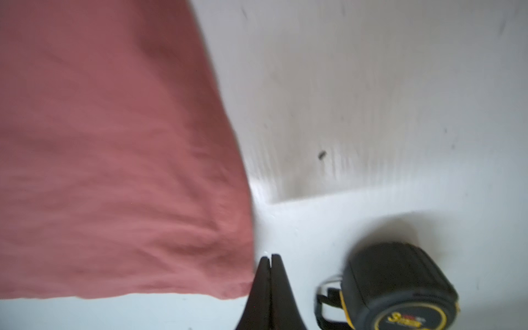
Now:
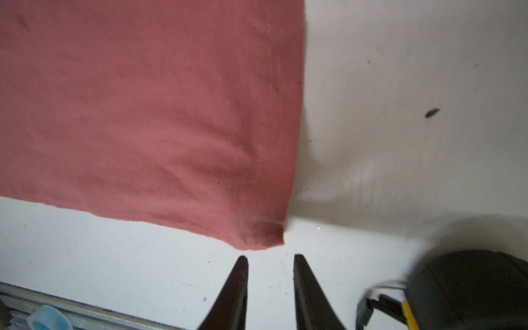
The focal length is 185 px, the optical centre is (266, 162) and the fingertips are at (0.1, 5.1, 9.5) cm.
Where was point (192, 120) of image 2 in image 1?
[159, 212]
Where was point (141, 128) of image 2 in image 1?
[114, 223]
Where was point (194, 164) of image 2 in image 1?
[168, 245]
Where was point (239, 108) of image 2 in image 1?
[198, 199]
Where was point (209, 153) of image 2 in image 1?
[181, 234]
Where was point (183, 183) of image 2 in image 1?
[162, 261]
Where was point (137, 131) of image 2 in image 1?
[111, 226]
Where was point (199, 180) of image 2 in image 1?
[176, 260]
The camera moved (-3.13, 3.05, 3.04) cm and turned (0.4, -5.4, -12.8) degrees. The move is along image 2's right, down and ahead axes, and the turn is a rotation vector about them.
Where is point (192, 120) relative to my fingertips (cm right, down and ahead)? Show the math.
Match in image 1: (159, 212)
Lens distortion: small, but non-square pixels can throw off triangulation
Depth by eye ≈ 9.4 cm
Right of the camera = (x - centre x) × depth / focal length = (192 - 266) × 9.4 / 185 = -3.8 cm
Down from the camera = (y - centre y) × depth / focal length = (120 - 162) × 9.4 / 185 = -2.1 cm
Offset = (right, down, depth) - fingertips = (-3.8, -2.1, 9.4) - (0.1, 5.1, 9.5) = (-3.9, -7.2, -0.1) cm
Between the fingers? no
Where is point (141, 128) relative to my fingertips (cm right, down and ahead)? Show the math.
Match in image 1: (114, 223)
Lens distortion: small, but non-square pixels can throw off triangulation
Depth by eye ≈ 10.2 cm
Right of the camera ≈ -7.0 cm
Down from the camera ≈ -1.7 cm
Offset = (right, down, depth) - fingertips = (-7.0, -1.7, 10.2) - (0.1, 5.1, 9.5) = (-7.1, -6.8, 0.7) cm
Between the fingers? no
